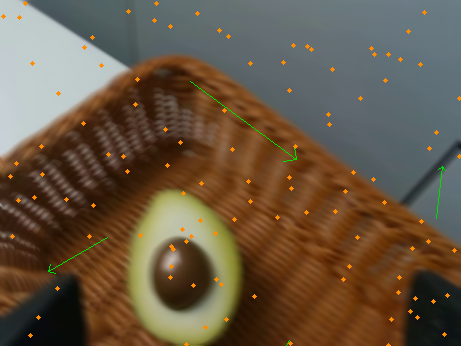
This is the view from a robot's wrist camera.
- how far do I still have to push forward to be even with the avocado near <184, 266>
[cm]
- about 9.4 centimetres
